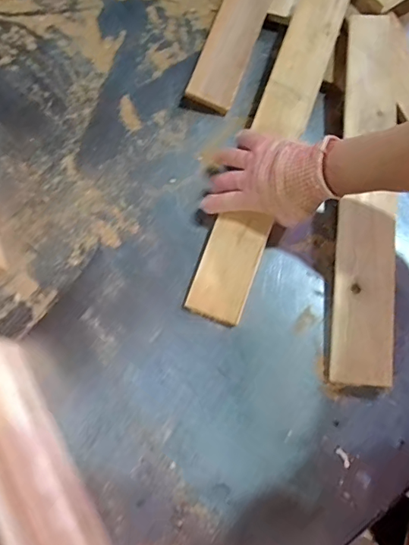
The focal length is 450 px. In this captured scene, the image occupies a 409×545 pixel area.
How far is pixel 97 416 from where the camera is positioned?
0.578m

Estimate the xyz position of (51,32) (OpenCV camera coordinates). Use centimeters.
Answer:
(-25.8, -40.5, 72.8)

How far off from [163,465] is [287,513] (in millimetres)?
146

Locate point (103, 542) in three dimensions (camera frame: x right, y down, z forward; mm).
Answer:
(-103, 276, 533)

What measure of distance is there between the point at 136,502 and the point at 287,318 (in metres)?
0.264

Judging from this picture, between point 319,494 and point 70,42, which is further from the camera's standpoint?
point 70,42

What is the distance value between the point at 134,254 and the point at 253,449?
0.917 feet

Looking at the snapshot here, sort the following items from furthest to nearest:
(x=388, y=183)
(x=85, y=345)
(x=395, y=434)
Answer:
1. (x=85, y=345)
2. (x=395, y=434)
3. (x=388, y=183)

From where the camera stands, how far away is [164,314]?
0.601 meters

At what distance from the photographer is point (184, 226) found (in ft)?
2.029

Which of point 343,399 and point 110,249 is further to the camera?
point 110,249

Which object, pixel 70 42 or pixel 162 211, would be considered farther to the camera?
pixel 70 42

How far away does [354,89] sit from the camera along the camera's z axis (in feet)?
1.910

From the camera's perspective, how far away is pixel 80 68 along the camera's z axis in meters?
0.705

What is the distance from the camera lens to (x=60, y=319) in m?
0.613

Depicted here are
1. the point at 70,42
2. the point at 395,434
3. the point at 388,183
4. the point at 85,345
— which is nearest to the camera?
the point at 388,183

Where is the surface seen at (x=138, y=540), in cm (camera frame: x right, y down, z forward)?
(-6.9, 28.2, 54.6)

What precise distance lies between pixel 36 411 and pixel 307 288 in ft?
1.130

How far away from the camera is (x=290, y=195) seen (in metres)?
0.499

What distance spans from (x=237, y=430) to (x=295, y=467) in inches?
2.96

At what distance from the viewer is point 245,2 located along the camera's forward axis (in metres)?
0.667

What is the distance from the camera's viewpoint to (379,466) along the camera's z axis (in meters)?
0.534

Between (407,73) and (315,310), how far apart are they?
37.0cm
